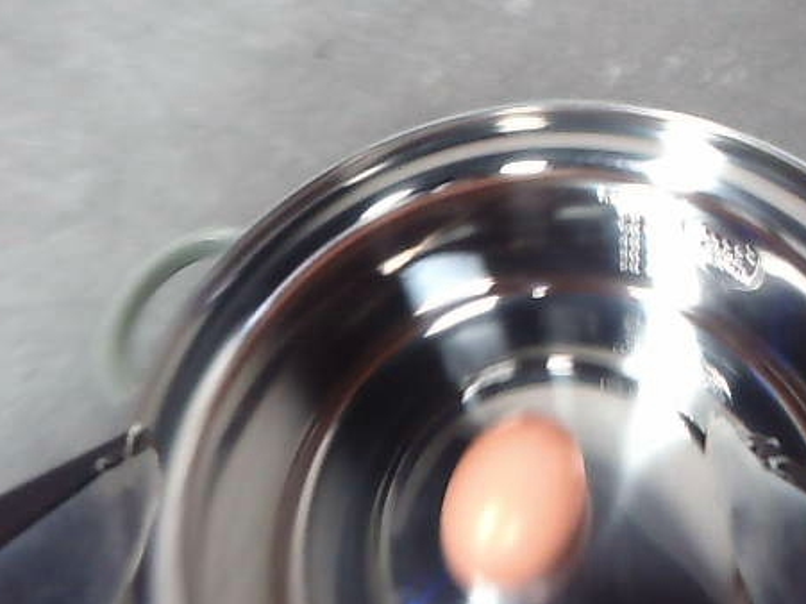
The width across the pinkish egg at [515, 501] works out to 4.6 centimetres.
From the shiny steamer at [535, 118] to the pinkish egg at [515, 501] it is 11.8 centimetres.
